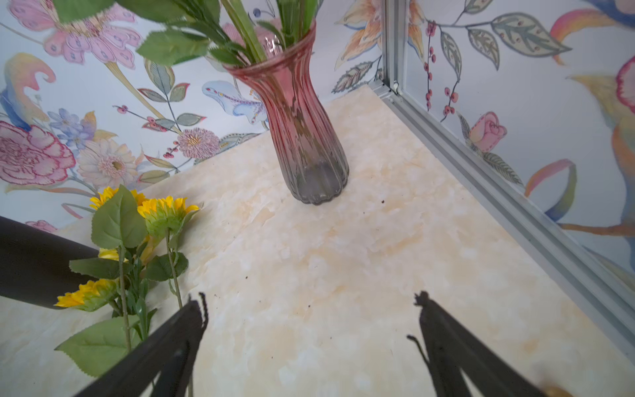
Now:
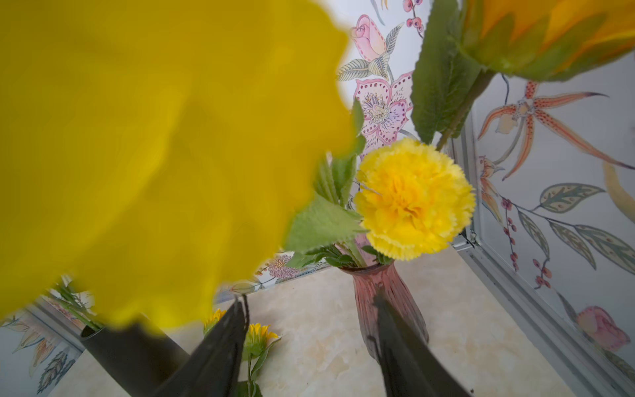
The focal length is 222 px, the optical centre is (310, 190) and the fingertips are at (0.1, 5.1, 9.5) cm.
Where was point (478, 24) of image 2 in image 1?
out of view
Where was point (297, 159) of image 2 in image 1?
out of view
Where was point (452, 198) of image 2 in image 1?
out of view
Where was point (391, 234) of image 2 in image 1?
out of view
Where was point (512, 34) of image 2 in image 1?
out of view
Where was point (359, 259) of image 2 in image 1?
[255, 45]
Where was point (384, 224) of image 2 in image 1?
out of view
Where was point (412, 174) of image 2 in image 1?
out of view
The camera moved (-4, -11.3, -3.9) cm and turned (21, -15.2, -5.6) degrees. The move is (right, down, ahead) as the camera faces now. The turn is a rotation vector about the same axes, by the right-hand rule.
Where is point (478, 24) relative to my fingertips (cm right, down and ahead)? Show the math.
Match in image 1: out of view, so can't triangulate
Depth ≈ 8.9 cm
Right of the camera ≈ 6.8 cm
Down from the camera ≈ -6.2 cm
Offset = (right, down, depth) - fingertips = (6.8, -6.2, 8.9) - (0.1, 5.1, 9.5) = (6.7, -11.3, -0.6) cm
Between the fingers? no
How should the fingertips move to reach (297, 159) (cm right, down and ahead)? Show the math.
Match in image 1: out of view, so can't triangulate
Depth ≈ 5.8 cm
Right of the camera = (x - centre x) * depth / focal length = (297 - 310) * 5.8 / 222 = -0.3 cm
Down from the camera = (y - centre y) * depth / focal length = (159 - 190) * 5.8 / 222 = -0.8 cm
Offset = (right, down, depth) - fingertips = (-0.3, -0.8, 5.8) - (0.1, 5.1, 9.5) = (-0.4, -5.9, -3.7) cm
Between the fingers? no
